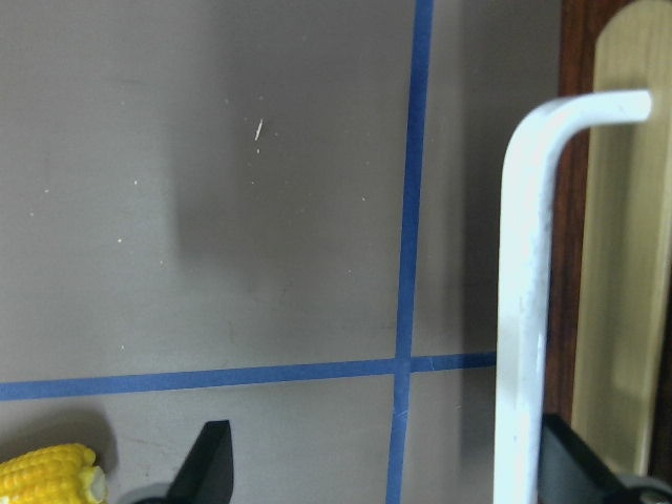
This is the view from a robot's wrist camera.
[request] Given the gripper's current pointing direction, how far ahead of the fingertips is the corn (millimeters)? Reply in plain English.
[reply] The remaining forward travel before the fingers are even with the corn is 59 millimetres.
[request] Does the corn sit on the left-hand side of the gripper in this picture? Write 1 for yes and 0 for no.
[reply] 1
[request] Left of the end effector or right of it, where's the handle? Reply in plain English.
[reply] In this image, the handle sits on the gripper's right.
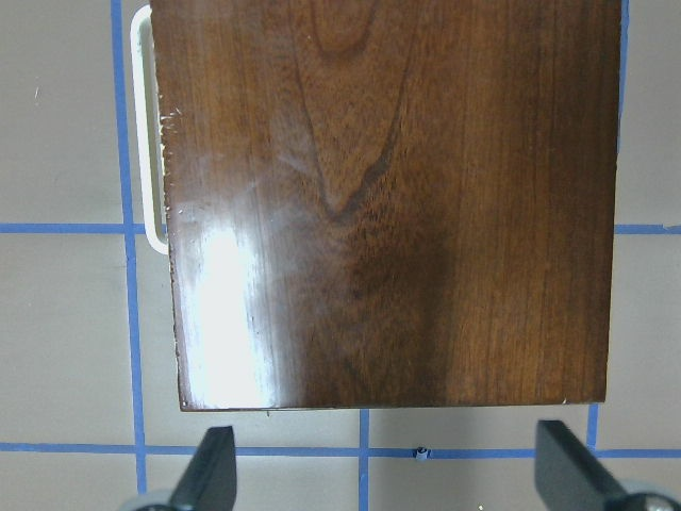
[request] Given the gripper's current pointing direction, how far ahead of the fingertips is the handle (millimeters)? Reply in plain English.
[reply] The remaining forward travel before the fingers are even with the handle is 187 millimetres.
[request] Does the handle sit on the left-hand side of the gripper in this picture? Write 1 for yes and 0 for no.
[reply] 1
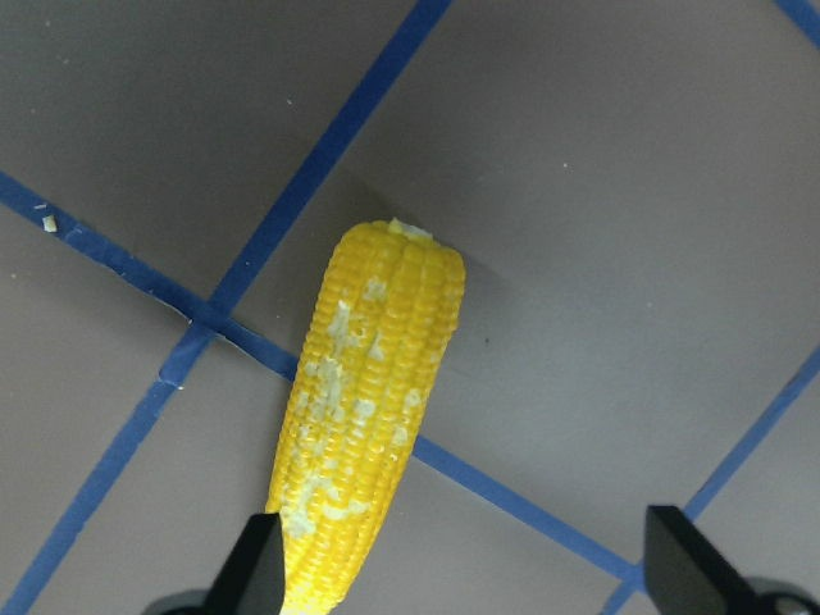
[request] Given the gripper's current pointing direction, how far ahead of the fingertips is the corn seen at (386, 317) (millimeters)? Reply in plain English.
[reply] The remaining forward travel before the fingers are even with the corn is 41 millimetres.
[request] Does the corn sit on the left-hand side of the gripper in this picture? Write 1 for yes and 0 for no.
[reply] 1
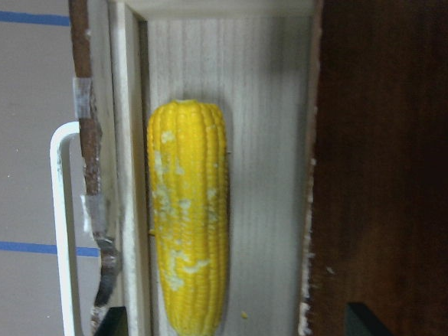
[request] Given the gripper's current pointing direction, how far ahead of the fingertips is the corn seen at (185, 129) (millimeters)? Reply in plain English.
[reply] The remaining forward travel before the fingers are even with the corn is 65 millimetres.
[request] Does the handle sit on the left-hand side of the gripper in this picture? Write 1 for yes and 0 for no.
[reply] 1
